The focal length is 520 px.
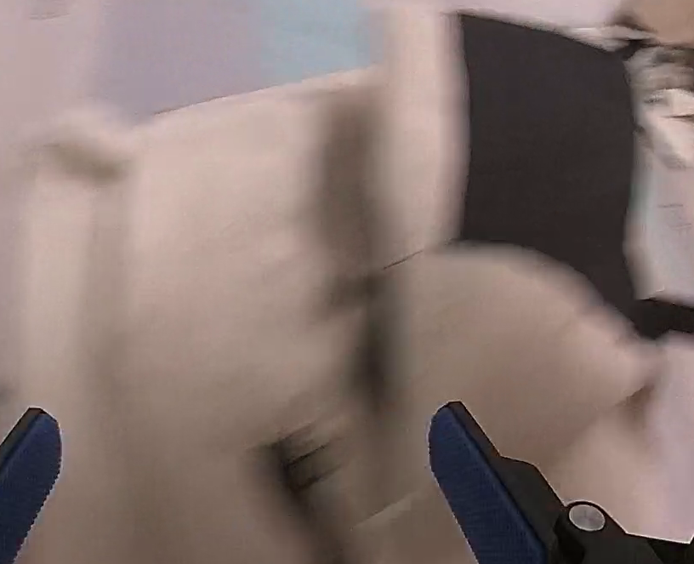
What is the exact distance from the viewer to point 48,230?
0.199 metres

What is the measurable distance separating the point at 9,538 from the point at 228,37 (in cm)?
47.2

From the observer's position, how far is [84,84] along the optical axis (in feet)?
1.097

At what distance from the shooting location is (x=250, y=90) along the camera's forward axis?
424 mm

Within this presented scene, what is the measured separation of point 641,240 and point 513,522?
2.415 feet

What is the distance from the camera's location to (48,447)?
0.093 metres

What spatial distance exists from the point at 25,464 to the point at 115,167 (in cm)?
16.0

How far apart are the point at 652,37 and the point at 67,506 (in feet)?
4.199

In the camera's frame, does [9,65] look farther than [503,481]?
Yes

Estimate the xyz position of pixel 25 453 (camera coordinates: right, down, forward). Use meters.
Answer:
(-0.060, 0.034, 0.083)

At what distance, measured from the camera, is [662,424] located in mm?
427

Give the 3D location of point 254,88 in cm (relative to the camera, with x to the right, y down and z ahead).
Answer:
(-7.5, -16.7, 42.9)

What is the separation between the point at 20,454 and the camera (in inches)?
3.18

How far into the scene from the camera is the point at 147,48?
0.390m

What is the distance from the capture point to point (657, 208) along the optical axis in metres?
0.818
